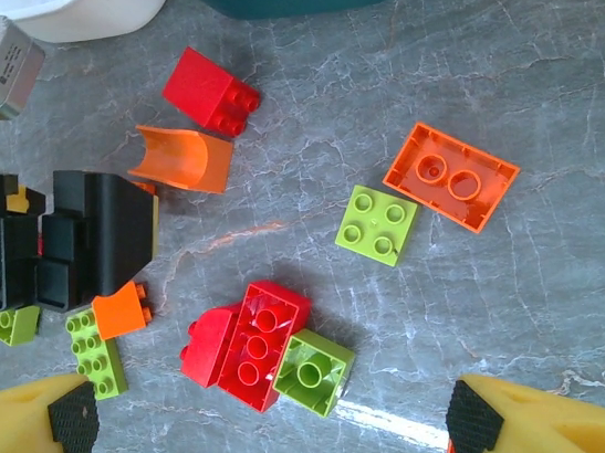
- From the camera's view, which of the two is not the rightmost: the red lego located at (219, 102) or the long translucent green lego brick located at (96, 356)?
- the long translucent green lego brick
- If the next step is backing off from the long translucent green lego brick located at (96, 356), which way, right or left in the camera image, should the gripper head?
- right
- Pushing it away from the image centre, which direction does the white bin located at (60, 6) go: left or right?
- left
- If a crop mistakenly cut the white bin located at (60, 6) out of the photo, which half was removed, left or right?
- left
